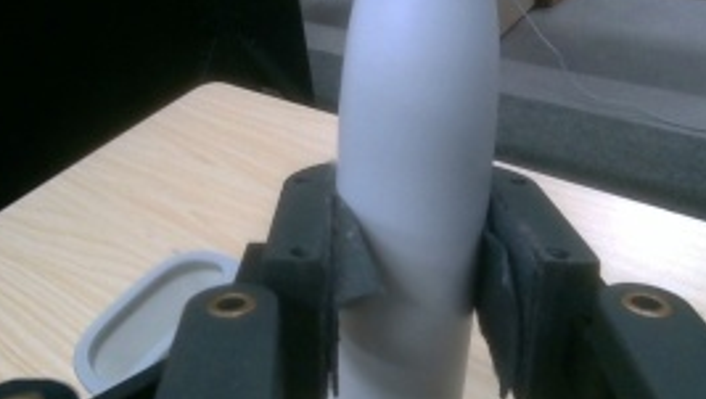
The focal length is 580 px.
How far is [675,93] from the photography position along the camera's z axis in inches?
60.02

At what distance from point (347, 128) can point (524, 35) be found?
193.4 cm

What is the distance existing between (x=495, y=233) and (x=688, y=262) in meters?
0.337

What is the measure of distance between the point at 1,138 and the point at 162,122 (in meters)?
0.548

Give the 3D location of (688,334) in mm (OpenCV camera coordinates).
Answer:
(37, 15, 64)

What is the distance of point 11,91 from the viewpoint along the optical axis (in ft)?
3.102

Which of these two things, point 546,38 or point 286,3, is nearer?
point 286,3

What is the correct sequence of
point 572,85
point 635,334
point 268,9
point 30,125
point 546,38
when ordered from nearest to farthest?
1. point 635,334
2. point 30,125
3. point 268,9
4. point 572,85
5. point 546,38

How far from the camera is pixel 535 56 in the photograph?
1.752m

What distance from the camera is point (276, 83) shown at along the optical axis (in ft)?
4.972

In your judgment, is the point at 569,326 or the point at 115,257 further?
the point at 115,257

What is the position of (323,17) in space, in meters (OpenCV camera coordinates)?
(-0.112, -0.703, 2.176)

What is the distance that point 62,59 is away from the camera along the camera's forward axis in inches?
39.60

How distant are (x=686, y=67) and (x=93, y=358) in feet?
5.860

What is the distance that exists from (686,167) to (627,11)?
32.44 inches

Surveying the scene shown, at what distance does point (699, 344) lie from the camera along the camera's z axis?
0.206 feet

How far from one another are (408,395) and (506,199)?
3.7cm

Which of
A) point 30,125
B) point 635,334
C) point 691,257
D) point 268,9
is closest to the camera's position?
point 635,334

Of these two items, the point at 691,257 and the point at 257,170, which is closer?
the point at 691,257

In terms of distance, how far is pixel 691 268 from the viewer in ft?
1.193

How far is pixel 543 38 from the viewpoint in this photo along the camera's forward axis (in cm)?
182.0

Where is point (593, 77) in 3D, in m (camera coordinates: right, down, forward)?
(0.690, -0.350, 1.630)

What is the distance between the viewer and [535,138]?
147.5cm
